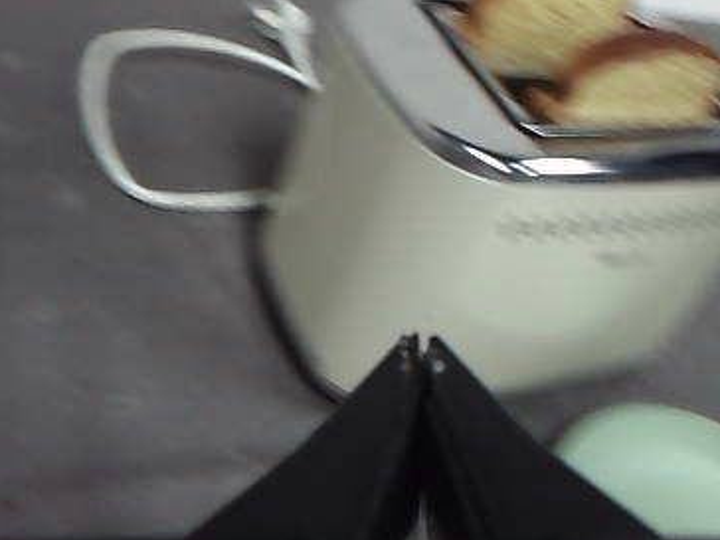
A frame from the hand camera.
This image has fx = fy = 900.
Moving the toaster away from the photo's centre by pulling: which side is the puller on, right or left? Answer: right
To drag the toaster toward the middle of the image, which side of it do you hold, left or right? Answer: left
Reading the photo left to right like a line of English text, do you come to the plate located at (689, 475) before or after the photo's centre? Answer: after
